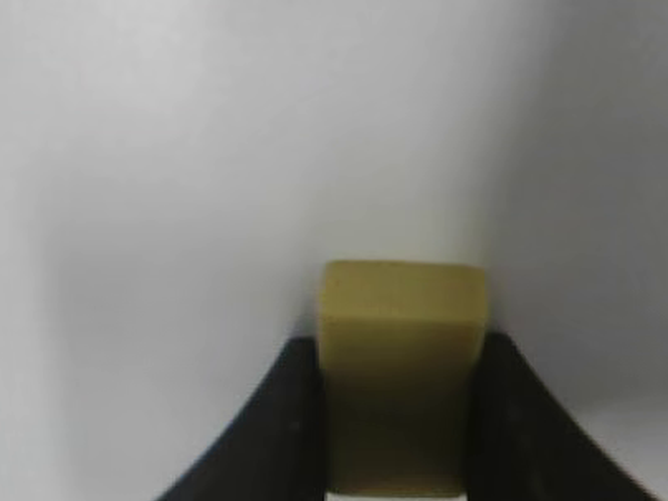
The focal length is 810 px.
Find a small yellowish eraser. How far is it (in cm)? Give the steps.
Position in the image: (397, 372)
Endpoints: (323, 377), (467, 380)
Size in the image = sqrt((467 - 323)^2 + (380 - 377)^2) = 144 px
True size: about 1.9 cm
Depth = focal length * true size / size in the image = 810 * 1.9 / 144 = 10.7 cm
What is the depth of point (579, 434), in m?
0.090
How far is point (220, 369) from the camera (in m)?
0.113
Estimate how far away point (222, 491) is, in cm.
7.9
